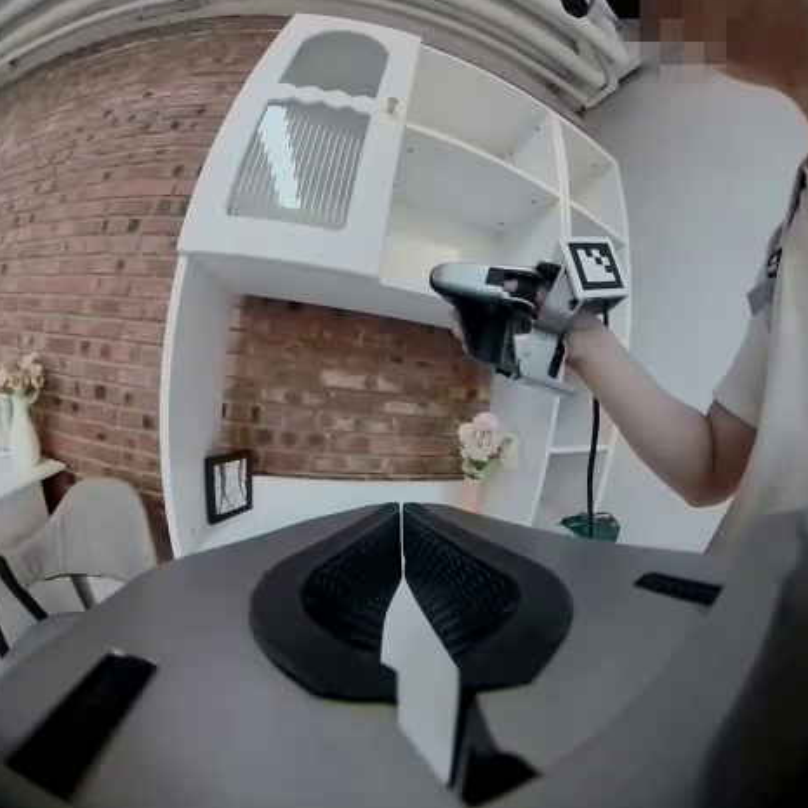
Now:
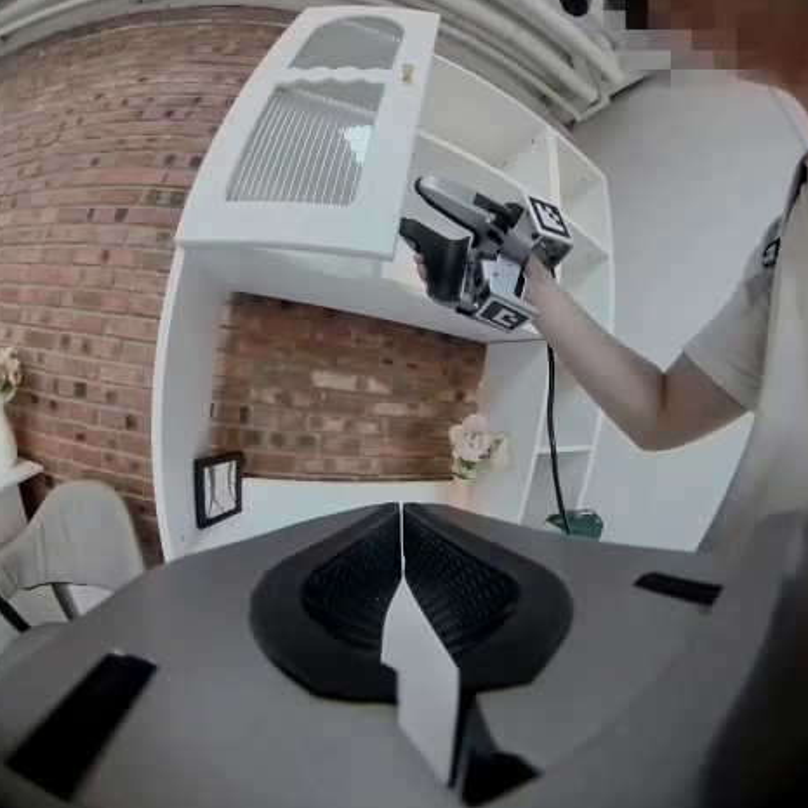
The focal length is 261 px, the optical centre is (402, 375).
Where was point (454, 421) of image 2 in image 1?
[464, 419]
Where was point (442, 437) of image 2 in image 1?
[453, 435]
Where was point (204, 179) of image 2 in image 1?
[202, 191]
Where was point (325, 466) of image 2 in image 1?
[336, 465]
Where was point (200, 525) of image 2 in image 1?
[211, 521]
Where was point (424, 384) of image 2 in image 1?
[435, 382]
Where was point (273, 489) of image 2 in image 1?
[283, 486]
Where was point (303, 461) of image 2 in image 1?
[313, 459]
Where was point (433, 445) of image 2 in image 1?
[445, 444]
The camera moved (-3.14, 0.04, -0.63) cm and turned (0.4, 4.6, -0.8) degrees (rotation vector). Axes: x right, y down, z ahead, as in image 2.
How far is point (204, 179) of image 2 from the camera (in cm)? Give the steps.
In image 1: (202, 191)
Lens distortion: too large to triangulate
Depth by eye ~ 25.8 cm
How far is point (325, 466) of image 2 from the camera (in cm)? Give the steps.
In image 1: (336, 465)
Lens distortion: small
Corrected for the turn = (336, 465) rotated by (-0.4, -4.6, 0.8) degrees = (312, 468)
Parallax in x = 312 - 325 = -13 px
Pixels from centre = 312 - 402 = -90 px
Depth = (focal length * move right - pixels from centre * move ahead) / parallax = (261 * (-3.14) - (-90) * (-0.63)) / (-13) = (-819.54 - 56.7) / (-13) = -876.24 / (-13) = 67.4 cm
